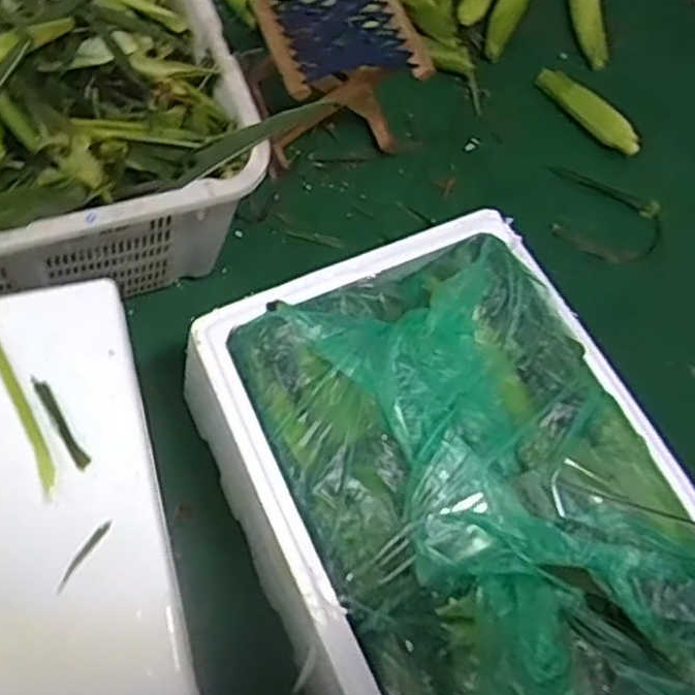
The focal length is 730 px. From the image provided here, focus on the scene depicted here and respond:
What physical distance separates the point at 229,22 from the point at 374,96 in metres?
0.34

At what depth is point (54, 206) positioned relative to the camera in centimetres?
82.0

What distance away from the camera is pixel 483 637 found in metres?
0.81

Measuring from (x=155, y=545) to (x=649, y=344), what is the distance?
1006 millimetres

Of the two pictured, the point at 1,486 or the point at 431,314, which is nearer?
the point at 1,486

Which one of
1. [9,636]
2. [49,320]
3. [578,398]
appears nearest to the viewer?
[9,636]

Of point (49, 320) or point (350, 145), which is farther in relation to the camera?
point (350, 145)

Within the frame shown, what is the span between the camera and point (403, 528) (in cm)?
83.9

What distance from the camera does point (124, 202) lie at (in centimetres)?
81.8

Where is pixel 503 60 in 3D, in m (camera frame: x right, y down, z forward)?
(0.322, -0.600, 1.542)

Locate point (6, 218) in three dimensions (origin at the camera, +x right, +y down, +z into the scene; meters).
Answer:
(-0.397, -0.146, 0.792)

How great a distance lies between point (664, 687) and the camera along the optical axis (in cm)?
85.3

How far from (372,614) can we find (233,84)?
64.4cm

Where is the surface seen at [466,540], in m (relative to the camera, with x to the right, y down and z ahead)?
(0.111, 0.189, 0.845)

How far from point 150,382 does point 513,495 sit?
1.682 ft

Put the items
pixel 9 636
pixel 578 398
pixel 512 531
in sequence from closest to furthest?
pixel 9 636 < pixel 512 531 < pixel 578 398

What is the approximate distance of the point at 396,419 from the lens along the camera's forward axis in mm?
863

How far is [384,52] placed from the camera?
120.2 centimetres

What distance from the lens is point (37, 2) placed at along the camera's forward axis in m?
0.94

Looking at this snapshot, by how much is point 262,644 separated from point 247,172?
2.005 feet

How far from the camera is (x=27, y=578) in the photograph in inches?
27.57

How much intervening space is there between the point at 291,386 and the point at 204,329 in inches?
4.71

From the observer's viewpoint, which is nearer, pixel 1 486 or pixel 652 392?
pixel 1 486
